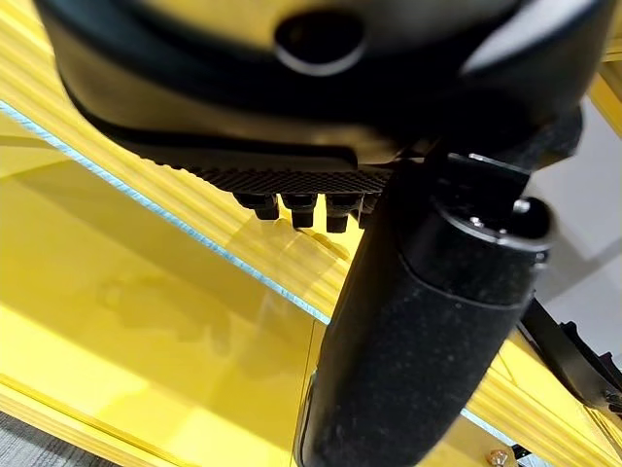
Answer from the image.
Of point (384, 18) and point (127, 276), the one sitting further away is point (127, 276).
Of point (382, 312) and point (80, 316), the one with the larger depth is point (80, 316).
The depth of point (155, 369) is 18.4 inches.
